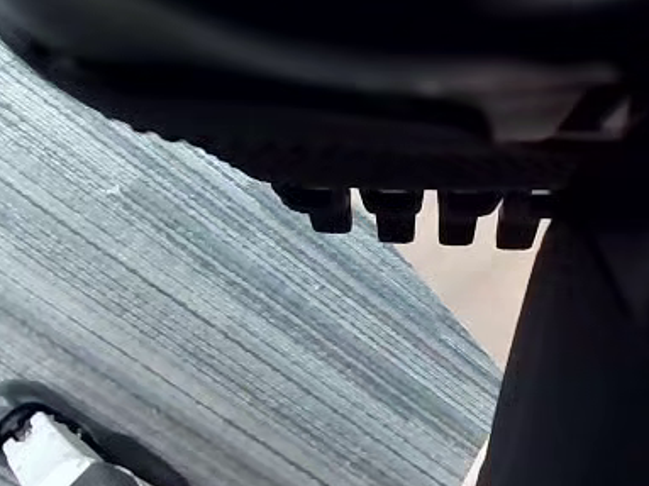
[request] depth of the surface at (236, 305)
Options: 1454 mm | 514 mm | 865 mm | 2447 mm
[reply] 514 mm
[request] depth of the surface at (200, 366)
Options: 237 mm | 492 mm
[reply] 492 mm
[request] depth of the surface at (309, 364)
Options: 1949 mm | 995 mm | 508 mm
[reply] 508 mm
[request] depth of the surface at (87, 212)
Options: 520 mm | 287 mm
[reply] 520 mm
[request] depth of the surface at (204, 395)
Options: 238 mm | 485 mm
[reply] 485 mm
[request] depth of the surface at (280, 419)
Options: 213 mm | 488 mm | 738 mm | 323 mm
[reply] 488 mm
